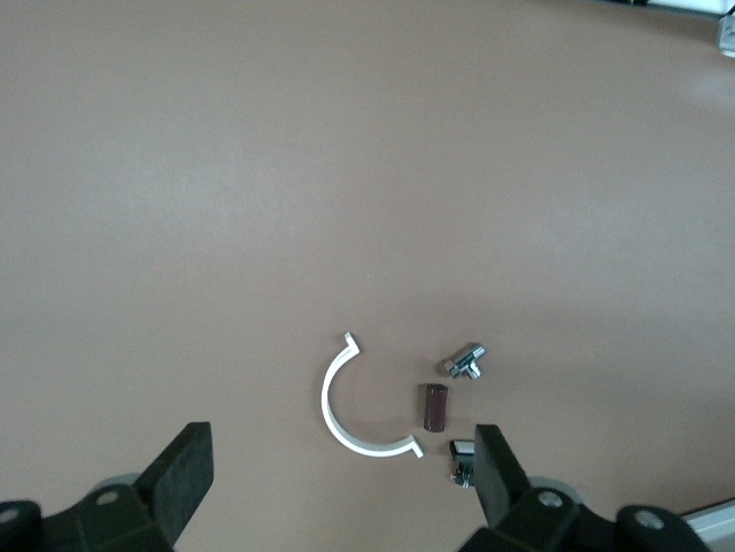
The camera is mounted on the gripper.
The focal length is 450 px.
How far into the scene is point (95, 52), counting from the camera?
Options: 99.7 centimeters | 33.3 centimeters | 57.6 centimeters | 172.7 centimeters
57.6 centimeters
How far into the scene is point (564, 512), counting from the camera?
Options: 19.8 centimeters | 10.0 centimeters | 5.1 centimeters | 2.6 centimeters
10.0 centimeters
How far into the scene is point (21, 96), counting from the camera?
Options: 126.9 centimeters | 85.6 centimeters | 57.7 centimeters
57.7 centimeters
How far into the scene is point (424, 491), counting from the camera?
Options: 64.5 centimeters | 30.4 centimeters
64.5 centimeters
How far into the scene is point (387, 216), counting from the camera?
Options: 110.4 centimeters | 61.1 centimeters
61.1 centimeters
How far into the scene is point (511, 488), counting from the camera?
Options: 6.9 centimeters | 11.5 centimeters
11.5 centimeters
